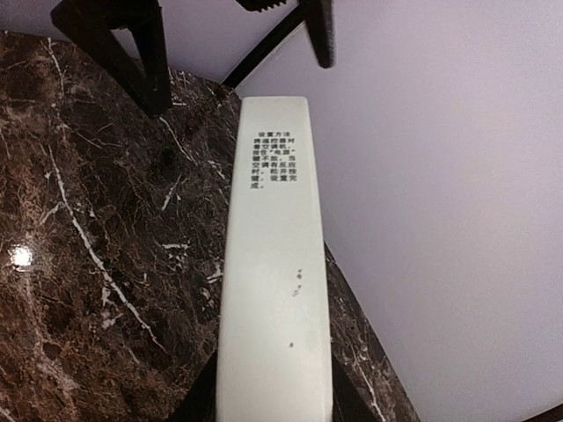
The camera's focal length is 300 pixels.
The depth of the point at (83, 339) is 22 centimeters.
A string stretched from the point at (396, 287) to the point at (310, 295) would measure 62 centimeters.
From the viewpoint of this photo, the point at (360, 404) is 6 centimeters away.
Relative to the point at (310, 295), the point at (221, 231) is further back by 37 centimeters.
